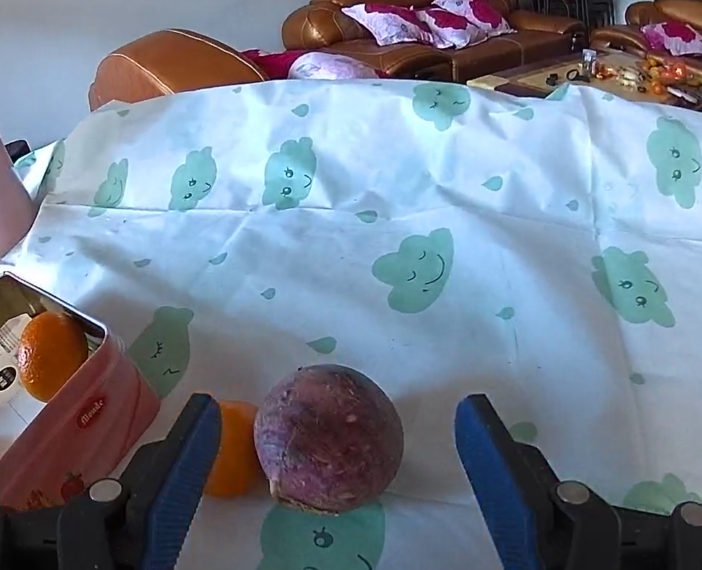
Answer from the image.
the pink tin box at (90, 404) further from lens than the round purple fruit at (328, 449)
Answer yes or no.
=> Yes.
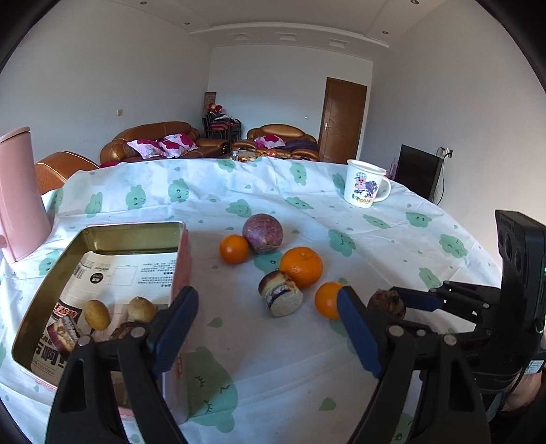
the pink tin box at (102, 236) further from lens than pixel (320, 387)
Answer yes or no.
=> Yes.
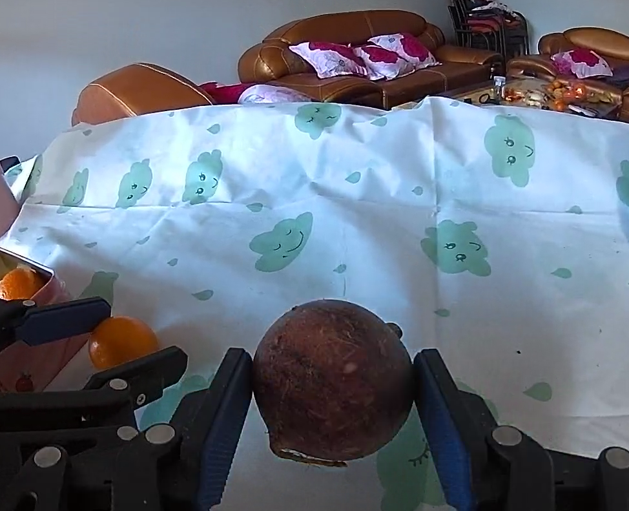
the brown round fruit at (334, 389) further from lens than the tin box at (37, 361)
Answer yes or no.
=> No.
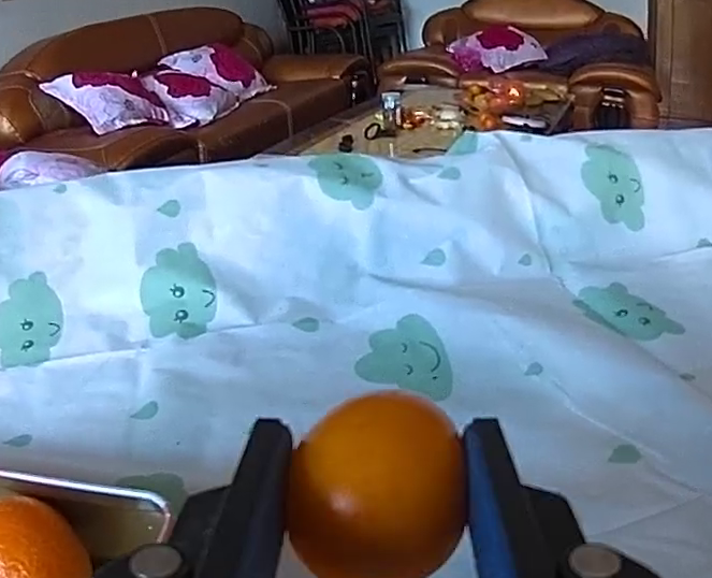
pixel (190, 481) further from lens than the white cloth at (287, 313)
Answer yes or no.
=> No.
